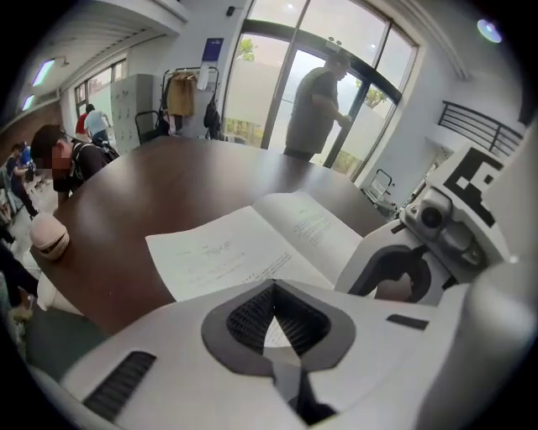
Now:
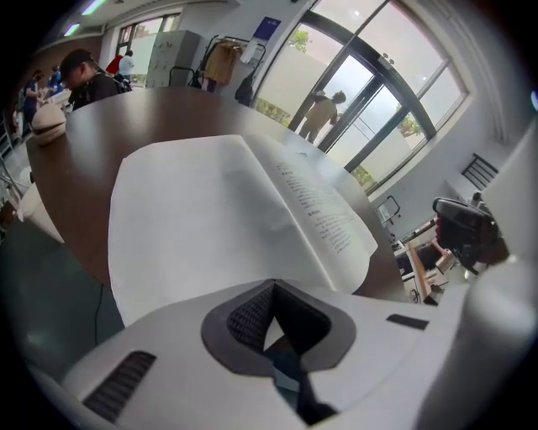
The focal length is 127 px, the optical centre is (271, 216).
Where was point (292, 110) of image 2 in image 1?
[262, 120]
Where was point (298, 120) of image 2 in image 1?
[269, 128]
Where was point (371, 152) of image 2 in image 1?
[348, 135]
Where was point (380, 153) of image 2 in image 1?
[356, 133]
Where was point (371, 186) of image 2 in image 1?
[358, 166]
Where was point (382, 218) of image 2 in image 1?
[377, 193]
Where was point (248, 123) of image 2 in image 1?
[236, 166]
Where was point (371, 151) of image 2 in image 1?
[347, 134]
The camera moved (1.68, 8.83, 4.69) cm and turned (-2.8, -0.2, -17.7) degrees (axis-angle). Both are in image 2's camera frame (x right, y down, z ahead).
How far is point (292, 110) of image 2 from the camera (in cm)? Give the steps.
Match in image 1: (262, 120)
Lens distortion: too large to triangulate
Depth by eye ≈ 208.6 cm
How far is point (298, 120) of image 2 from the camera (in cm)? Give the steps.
Match in image 1: (269, 128)
Lens distortion: too large to triangulate
Depth by eye ≈ 219.5 cm
